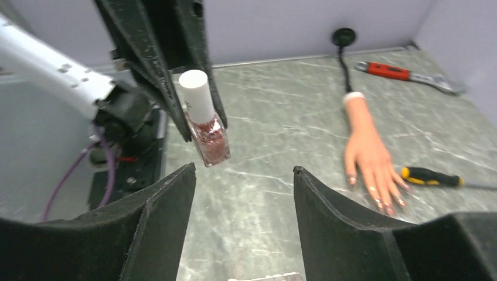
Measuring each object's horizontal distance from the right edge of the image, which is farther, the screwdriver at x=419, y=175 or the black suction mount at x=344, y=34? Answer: The black suction mount.
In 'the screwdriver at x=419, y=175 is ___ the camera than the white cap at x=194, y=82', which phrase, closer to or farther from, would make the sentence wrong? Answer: Closer to.
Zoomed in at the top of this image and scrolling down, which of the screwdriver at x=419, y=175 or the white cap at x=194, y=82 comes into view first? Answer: The white cap.
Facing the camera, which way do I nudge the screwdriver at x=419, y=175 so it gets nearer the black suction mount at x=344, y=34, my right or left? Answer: Right.
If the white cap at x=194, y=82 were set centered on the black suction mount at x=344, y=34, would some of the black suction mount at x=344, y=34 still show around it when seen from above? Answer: Yes.
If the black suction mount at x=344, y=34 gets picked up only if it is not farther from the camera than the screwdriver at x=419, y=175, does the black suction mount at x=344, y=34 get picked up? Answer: No.
